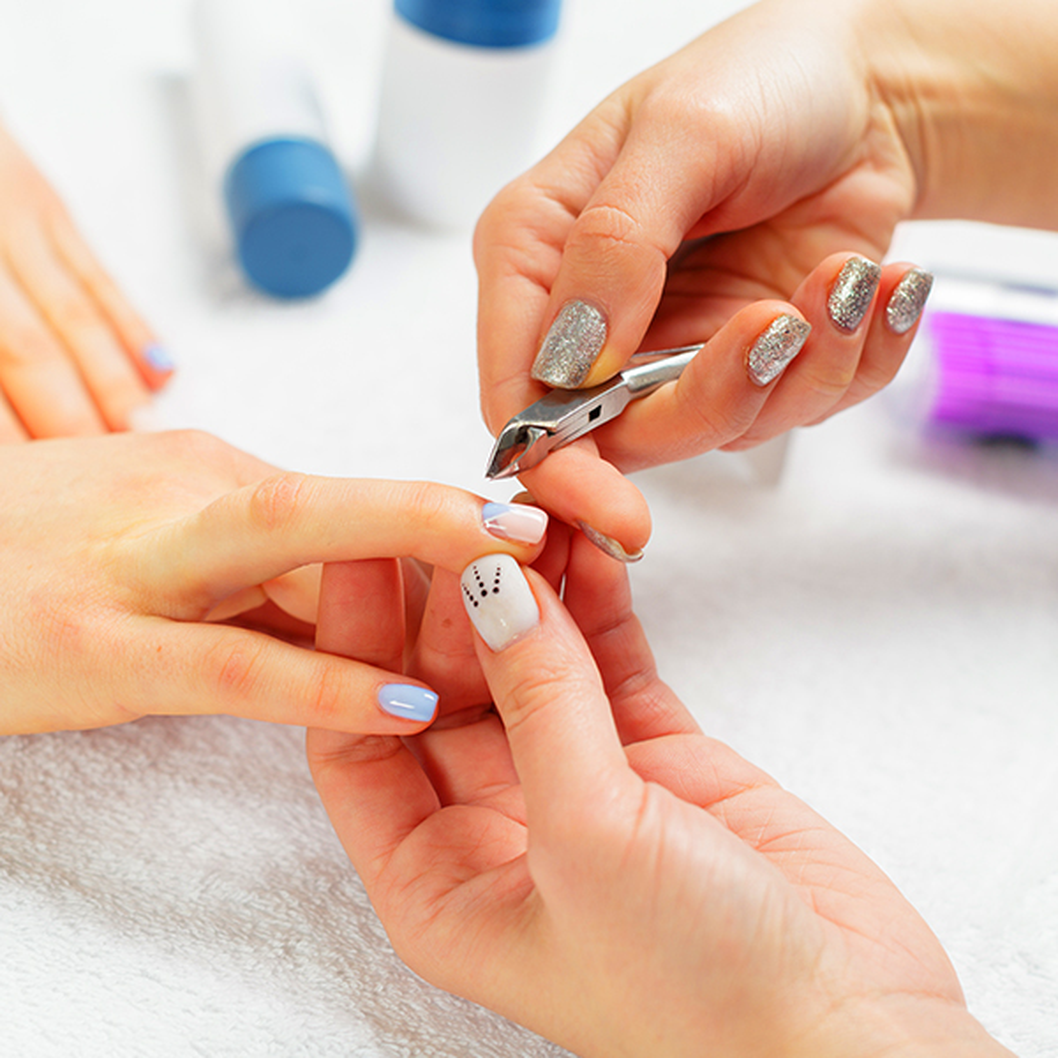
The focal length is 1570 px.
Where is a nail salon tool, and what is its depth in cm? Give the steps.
Location: (581, 411)
Edges: (485, 471), (699, 344)
Apparent span = sqrt((699 - 485)^2 + (471 - 344)^2) = 249 px
Real span ≈ 4.1 cm
Depth = focal length * real span / apparent span = 1570 * 4.1 / 249 = 25.9 cm
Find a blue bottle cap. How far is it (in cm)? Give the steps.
Location: (290, 216)
Edges: (275, 140), (307, 297)
Apparent span = sqrt((307 - 275)^2 + (297 - 140)^2) = 160 px
Real span ≈ 3.7 cm
Depth = focal length * real span / apparent span = 1570 * 3.7 / 160 = 36.3 cm
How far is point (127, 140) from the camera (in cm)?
41.3
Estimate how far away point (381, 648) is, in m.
0.258
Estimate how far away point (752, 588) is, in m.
0.320
